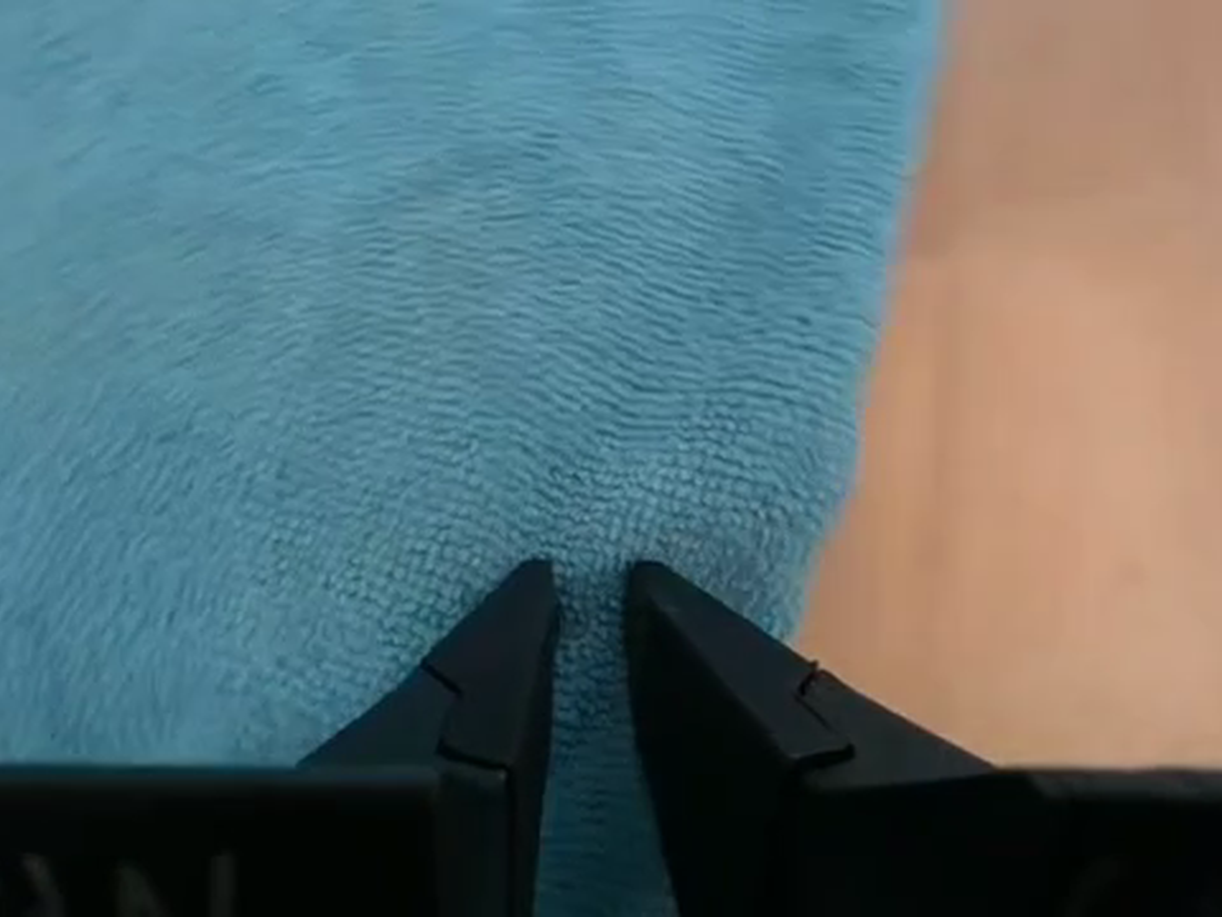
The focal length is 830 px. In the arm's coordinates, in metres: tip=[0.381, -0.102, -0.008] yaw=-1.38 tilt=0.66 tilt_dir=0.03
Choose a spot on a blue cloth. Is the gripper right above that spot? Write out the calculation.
Blue cloth: pixel (271, 403)
Where the gripper would land: (582, 610)
Error right in the picture ≈ -0.042 m
Error up in the picture ≈ 0.029 m
Picture right, in the arm's axes = (cos(yaw), sin(yaw)) = (cos(-1.38), sin(-1.38)) = (0.190, -0.982)
Picture up, in the arm's axes = (-sin(yaw), cos(yaw)) = (0.982, 0.190)
Move = error right × picture right + error up × picture up = -0.042 × (0.190, -0.982) + 0.029 × (0.982, 0.190) = (0.020, 0.047) m
Goal = tip + move = (0.381, -0.102) + (0.020, 0.047) = (0.401, -0.055) m
Distance to move = √(0.020² + 0.047²) = 0.051 m
Lined up (within 0.02 m)? 0.051 ≥ 0.02, so no
